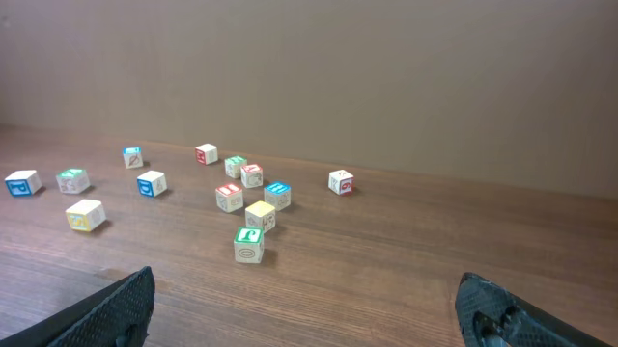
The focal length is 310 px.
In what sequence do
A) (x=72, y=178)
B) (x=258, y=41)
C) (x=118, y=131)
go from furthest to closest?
(x=118, y=131) > (x=258, y=41) > (x=72, y=178)

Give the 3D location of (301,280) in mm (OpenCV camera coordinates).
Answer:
(-5, 119, 345)

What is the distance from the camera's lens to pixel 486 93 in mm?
522

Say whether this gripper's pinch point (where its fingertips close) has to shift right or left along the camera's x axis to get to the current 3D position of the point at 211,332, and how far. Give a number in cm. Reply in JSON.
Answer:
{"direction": "left", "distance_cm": 8.5}

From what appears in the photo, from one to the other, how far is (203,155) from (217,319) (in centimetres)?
37.5

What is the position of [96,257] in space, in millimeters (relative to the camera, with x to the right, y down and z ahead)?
(-247, 101, 365)

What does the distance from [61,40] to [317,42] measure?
1.859ft

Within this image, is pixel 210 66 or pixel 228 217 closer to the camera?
pixel 228 217

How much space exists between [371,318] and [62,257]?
0.354 meters

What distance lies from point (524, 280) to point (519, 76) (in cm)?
32.7

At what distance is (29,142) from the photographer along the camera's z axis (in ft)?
2.273

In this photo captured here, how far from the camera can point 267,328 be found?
0.289 meters

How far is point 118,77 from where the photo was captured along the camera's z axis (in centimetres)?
67.8

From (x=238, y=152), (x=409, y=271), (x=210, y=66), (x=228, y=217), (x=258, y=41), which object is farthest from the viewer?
(x=238, y=152)

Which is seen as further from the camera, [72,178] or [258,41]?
[258,41]

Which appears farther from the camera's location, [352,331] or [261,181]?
[261,181]

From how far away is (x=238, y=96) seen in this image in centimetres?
63.2

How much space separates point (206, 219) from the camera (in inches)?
17.55

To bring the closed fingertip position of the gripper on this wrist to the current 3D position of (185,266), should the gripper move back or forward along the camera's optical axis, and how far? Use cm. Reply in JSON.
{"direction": "forward", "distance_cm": 26.2}

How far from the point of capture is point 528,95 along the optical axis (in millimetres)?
507

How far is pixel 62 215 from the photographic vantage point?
0.441m

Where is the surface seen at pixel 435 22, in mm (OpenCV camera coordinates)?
(206, -240, 497)

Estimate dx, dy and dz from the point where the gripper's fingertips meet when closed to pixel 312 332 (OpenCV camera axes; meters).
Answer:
(0.006, 0.112, 0.192)

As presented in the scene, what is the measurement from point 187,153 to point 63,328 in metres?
0.636

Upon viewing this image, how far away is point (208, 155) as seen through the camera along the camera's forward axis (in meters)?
0.609

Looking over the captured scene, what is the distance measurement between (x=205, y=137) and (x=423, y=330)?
566 mm

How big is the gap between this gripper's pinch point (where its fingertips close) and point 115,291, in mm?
51
